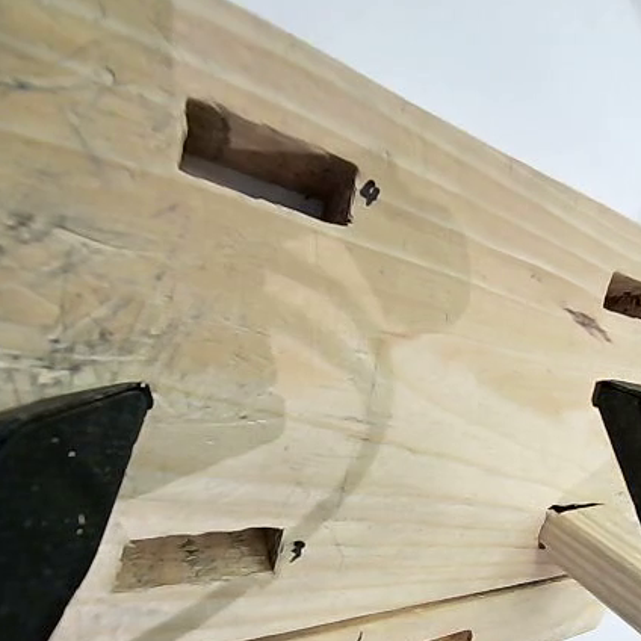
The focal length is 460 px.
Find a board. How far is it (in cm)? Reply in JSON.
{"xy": [369, 316], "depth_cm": 12.2}
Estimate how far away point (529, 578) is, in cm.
19.0
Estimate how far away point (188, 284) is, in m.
0.099
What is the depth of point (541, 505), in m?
0.179
